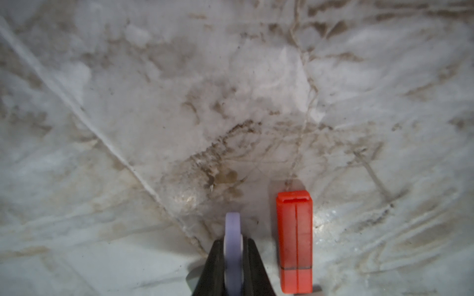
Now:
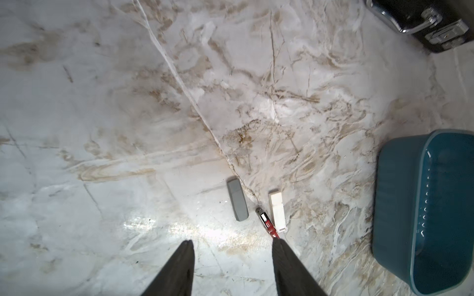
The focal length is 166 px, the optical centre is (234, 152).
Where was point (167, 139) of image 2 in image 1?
[48, 193]
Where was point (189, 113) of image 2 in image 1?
[73, 134]
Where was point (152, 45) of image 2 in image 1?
out of view
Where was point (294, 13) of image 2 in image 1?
out of view
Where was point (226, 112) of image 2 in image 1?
[158, 116]
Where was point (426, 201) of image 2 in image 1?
out of view
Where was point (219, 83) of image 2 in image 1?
[121, 34]
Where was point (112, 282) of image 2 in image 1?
out of view
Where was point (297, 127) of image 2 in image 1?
[395, 126]
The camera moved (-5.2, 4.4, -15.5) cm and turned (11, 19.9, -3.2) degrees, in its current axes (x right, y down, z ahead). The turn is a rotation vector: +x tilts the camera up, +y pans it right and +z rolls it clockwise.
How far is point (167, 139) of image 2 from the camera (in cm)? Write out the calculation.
Match in image 1: (48, 193)
Lens distortion: small
With the camera's turn undone = (48, 193) rotated by (-11, -19.9, 3.2) degrees = (-230, 259)
Disparity in x = -230 − 167 = -397 px
Pixels from centre = -230 − 234 = -464 px
Depth = (focal length × move right − pixels from centre × move ahead) ÷ disparity = (166 × (-5.2) − (-464) × (-15.5)) ÷ (-397) = (-863.2 − 7192) ÷ (-397) = -8055.2 ÷ (-397) = 20.3 cm
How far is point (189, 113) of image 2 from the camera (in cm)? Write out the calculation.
Match in image 1: (73, 134)
Lens distortion: small
With the camera's turn undone = (73, 134) rotated by (-11, -19.9, 3.2) degrees = (-101, 148)
Disparity in x = -101 − 189 = -290 px
Pixels from centre = -101 − 234 = -335 px
Depth = (focal length × move right − pixels from centre × move ahead) ÷ disparity = (166 × (-5.2) − (-335) × (-15.5)) ÷ (-290) = (-863.2 − 5192.5) ÷ (-290) = -6055.7 ÷ (-290) = 20.9 cm
